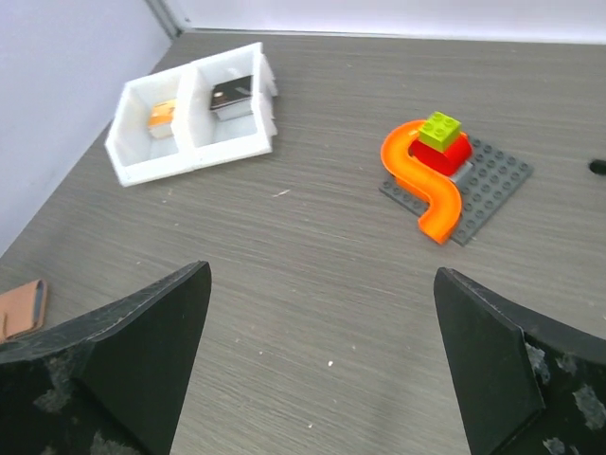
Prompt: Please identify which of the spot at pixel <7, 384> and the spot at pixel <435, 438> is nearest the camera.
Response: the spot at pixel <7, 384>

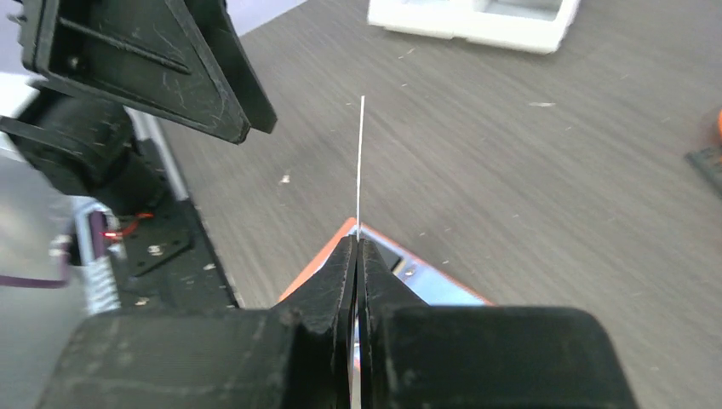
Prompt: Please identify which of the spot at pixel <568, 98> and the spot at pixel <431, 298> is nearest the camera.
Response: the spot at pixel <431, 298>

